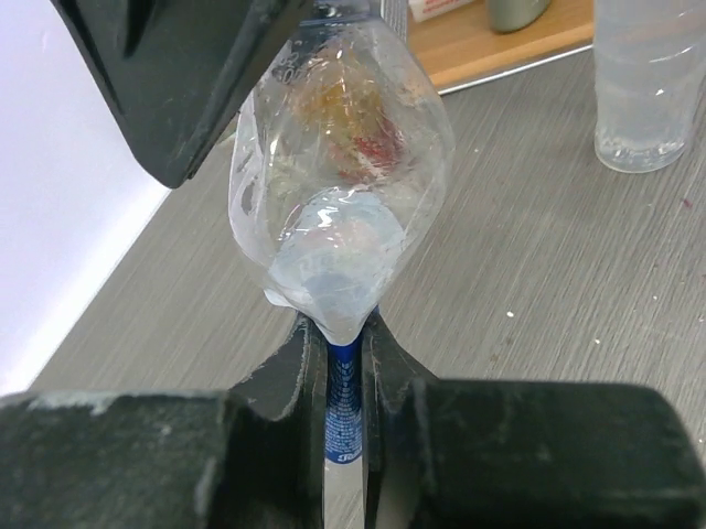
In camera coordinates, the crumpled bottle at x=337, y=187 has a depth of 10.1 centimetres.
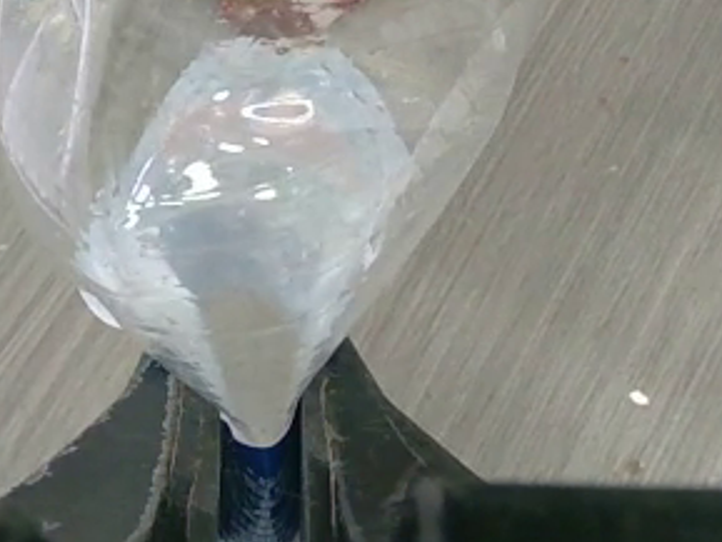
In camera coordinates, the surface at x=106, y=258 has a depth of 9.7 centimetres.
